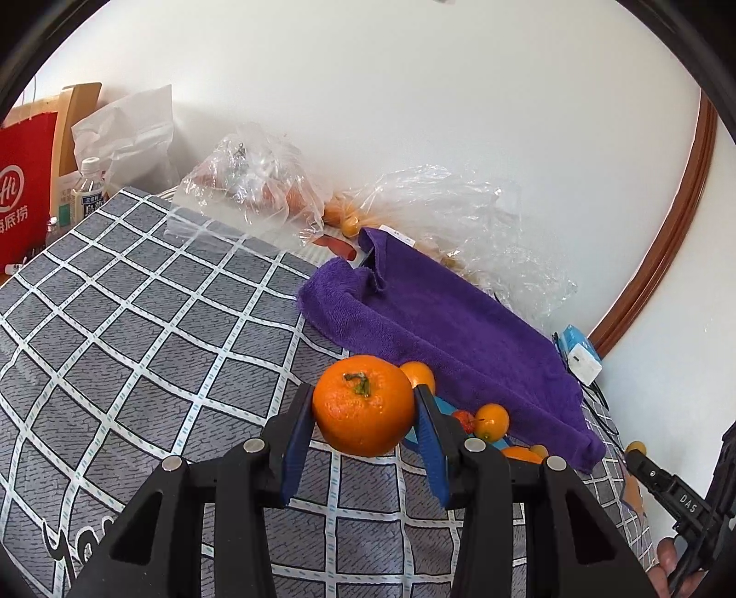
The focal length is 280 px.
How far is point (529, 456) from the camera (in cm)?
17.1
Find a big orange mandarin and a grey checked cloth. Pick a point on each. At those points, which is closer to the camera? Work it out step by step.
Big orange mandarin: pixel (364, 397), depth ≈ 9.7 cm
Grey checked cloth: pixel (144, 345), depth ≈ 13.5 cm
Depths: 9.7 < 13.5
Closer: big orange mandarin
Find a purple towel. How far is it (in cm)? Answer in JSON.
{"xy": [405, 310], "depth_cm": 30.6}
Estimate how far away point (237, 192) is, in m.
0.273
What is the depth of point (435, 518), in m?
0.139
